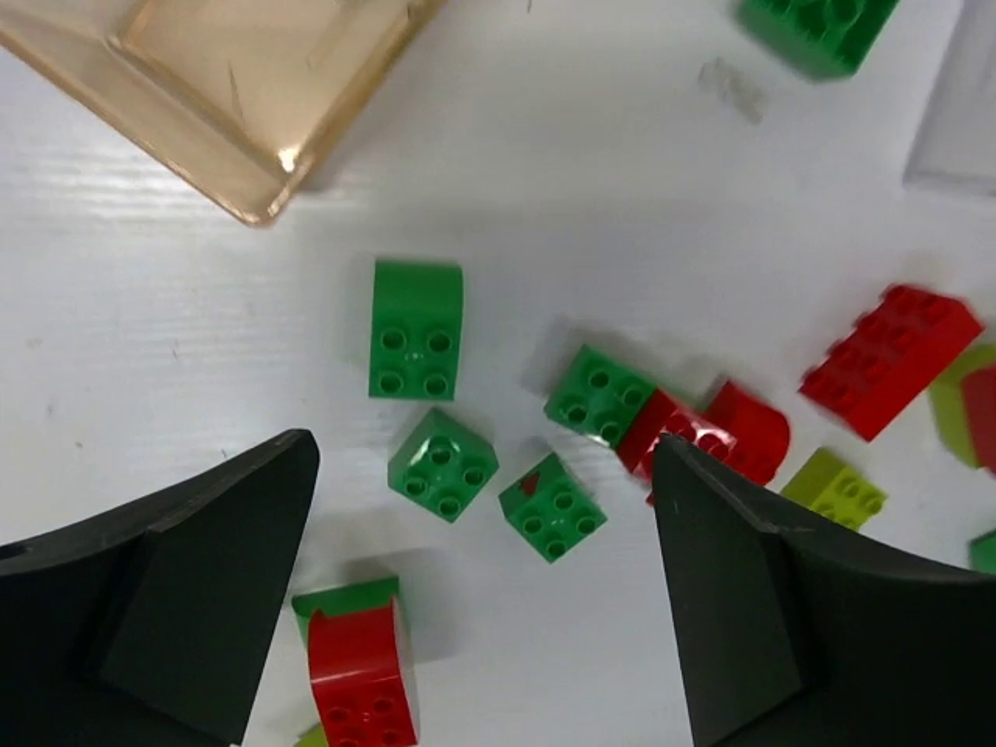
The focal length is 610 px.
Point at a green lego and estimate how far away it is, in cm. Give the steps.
Location: (416, 294)
Edge pixels: (412, 399), (420, 264)
Apparent size = √((420 − 412)² + (399 − 264)²) = 135 px
Physical size ≈ 4.9 cm
Distance = focal length × physical size / apparent size = 610 × 4.9 / 135 = 22.1 cm
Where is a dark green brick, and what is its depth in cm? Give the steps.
Location: (444, 462)
Edge pixels: (416, 502), (470, 430)
Apparent size = √((470 − 416)² + (502 − 430)²) = 90 px
Physical size ≈ 3.5 cm
Distance = focal length × physical size / apparent size = 610 × 3.5 / 90 = 23.7 cm
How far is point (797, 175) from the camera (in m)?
0.238
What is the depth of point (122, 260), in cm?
21.0
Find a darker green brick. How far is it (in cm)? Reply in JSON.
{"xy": [825, 38], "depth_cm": 20.4}
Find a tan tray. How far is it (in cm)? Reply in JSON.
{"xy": [237, 92], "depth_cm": 19.8}
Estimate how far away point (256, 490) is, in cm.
11.6
